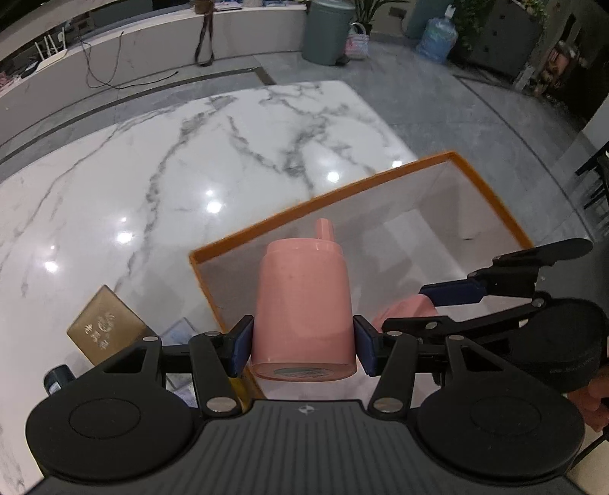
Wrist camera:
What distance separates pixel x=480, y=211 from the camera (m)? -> 0.283 metres
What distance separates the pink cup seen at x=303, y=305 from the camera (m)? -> 0.128 metres
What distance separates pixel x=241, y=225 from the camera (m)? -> 0.329 metres
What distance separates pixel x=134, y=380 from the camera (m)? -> 0.061 metres
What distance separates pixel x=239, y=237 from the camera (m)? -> 0.191 metres
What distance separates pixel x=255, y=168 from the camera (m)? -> 0.375 metres
